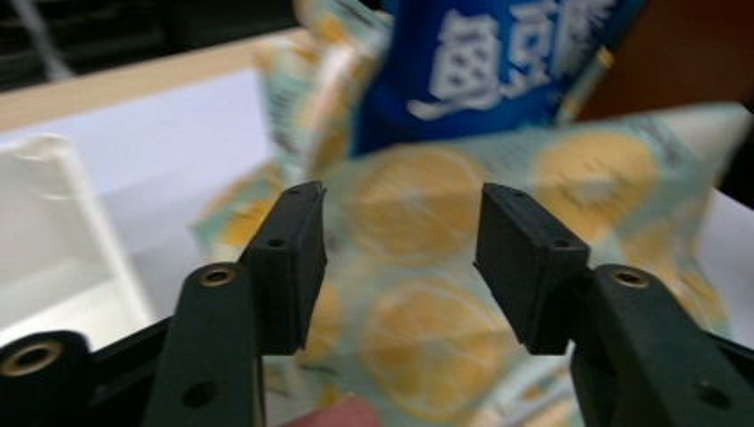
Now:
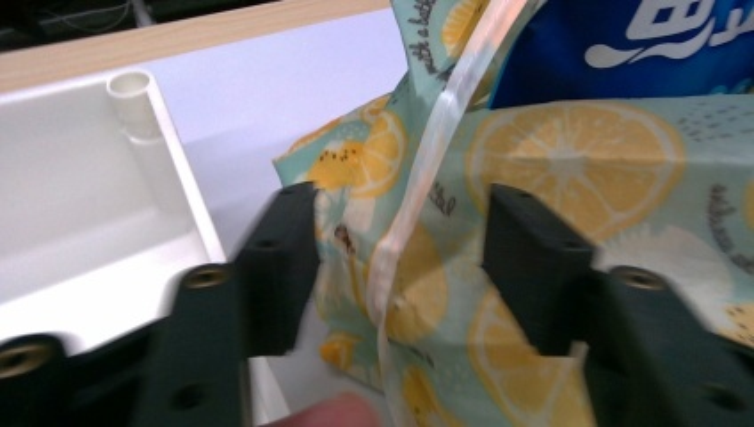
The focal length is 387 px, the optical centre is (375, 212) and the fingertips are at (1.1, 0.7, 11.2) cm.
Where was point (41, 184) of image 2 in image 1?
out of view
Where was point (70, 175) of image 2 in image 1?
out of view
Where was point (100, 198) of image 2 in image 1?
[17, 253]
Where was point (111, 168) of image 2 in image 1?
[25, 223]
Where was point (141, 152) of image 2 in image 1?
[52, 207]
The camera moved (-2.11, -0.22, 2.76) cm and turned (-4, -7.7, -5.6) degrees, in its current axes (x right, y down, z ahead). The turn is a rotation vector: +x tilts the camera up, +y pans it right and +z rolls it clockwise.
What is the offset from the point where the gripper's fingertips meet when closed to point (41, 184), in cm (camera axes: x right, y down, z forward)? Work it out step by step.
Match in image 1: out of view, so can't triangulate
Depth: about 17.2 cm
Right of the camera: about -15.0 cm
Down from the camera: about -1.3 cm
From the fingertips = (right, down, depth) - fingertips = (-15.0, -1.3, 17.2) - (1.1, 0.7, 11.2) = (-16.1, -2.0, 6.0) cm
Would closing now pinch that exact spot? no
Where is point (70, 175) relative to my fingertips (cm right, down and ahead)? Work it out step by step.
Match in image 1: out of view, so can't triangulate
Depth: about 17.6 cm
Right of the camera: about -14.1 cm
Down from the camera: about -1.7 cm
From the fingertips = (right, down, depth) - fingertips = (-14.1, -1.7, 17.6) - (1.1, 0.7, 11.2) = (-15.2, -2.4, 6.4) cm
Would closing now pinch that exact spot? no
